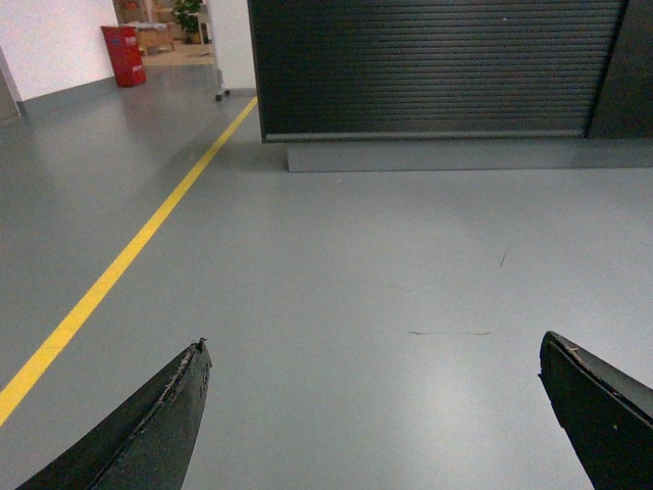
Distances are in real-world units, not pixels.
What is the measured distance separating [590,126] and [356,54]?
956mm

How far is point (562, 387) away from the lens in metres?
0.090

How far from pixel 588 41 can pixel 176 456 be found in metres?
1.860

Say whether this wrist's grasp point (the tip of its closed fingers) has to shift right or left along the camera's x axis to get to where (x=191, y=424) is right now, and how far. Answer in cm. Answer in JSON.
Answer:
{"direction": "left", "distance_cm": 4.0}

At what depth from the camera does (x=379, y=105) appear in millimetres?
1578

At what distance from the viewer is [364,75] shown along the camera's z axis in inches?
60.20

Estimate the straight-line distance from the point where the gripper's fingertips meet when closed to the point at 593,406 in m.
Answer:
0.047

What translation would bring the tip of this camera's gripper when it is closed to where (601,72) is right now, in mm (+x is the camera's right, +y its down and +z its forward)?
(977, -693, 1418)

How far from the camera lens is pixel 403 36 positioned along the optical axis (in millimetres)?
1468

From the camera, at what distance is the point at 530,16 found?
4.715 ft

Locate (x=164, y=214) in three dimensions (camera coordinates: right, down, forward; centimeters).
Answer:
(-61.2, -13.7, 146.9)

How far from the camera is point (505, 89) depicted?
1.549 meters

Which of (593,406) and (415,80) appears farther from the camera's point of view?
(415,80)

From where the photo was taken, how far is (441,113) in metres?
1.592

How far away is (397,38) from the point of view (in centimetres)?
147.2

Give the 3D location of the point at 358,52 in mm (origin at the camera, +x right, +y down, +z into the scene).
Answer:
(83, -732, 1493)

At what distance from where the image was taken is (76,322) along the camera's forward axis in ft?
3.204

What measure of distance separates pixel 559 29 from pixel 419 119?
565 millimetres

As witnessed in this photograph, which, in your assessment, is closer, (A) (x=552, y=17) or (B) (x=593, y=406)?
(B) (x=593, y=406)

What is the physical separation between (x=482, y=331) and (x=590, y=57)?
47.97 inches

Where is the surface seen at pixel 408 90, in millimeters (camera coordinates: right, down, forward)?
(275, -617, 1552)

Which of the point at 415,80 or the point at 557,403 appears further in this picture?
the point at 415,80

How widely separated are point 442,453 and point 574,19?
1538 mm
